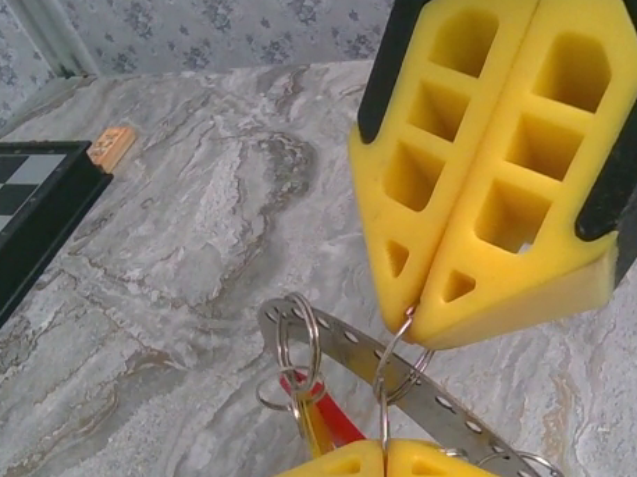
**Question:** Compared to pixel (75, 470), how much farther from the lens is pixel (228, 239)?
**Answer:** The gap is 11.4 cm.

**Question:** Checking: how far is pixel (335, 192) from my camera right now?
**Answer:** About 46.6 cm from the camera.

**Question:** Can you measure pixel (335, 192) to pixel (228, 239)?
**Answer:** I'd say 9.7 cm.

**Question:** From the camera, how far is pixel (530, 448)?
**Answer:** About 27.9 cm.

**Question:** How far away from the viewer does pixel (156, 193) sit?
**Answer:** About 52.6 cm.

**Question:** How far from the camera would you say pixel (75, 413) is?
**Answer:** About 37.1 cm from the camera.

